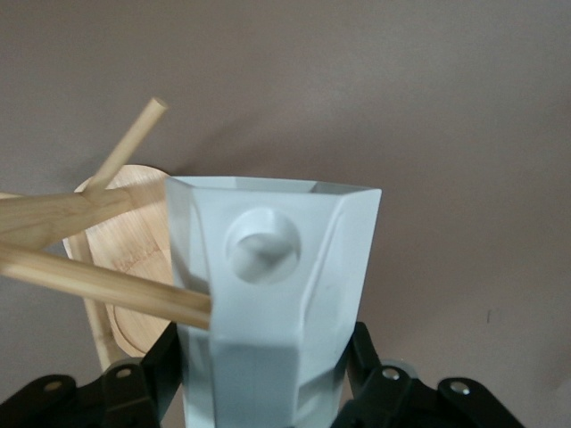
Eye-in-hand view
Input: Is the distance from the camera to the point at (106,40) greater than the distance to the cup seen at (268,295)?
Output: Yes
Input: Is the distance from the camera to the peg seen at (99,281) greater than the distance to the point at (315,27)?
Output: No
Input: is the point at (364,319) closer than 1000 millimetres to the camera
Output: Yes
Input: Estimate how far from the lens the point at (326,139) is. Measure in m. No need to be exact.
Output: Approximately 0.40 metres
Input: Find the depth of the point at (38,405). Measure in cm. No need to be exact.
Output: Approximately 9 centimetres
